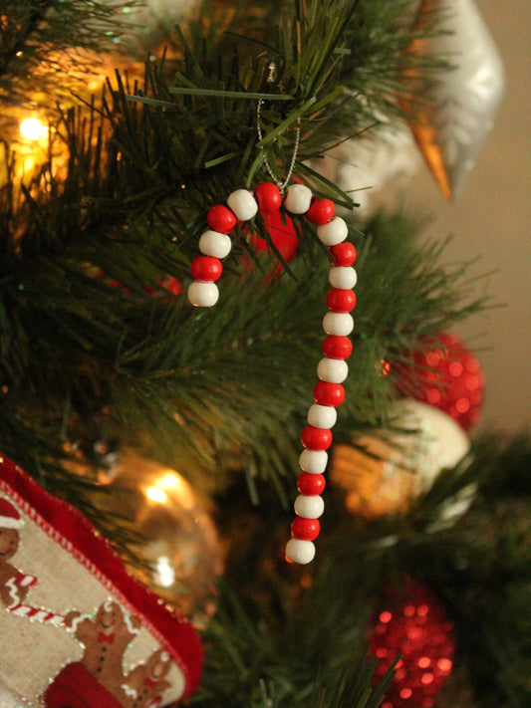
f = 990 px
- Test: the red sequin bauble @ (446, 378) width greater than 0.076 meters? Return a boolean.
- False
- Which object is physically larger, the shiny gold bauble @ (169, 535) or the silver hanging string?
- The shiny gold bauble
- Which is further off, the beaded candy cane ornament @ (331, 325) or the shiny gold bauble @ (169, 535)?
- The shiny gold bauble
- What would you say the width of the white ornament @ (400, 462) is?
- Approximately 0.064 meters
- How wide is the silver hanging string, so I know how far to open the claw?
- Approximately 0.013 meters
- Measure the width of the beaded candy cane ornament @ (331, 325) from the image.
- Approximately 0.051 meters
- Camera-to-silver hanging string range?
- Approximately 0.301 meters
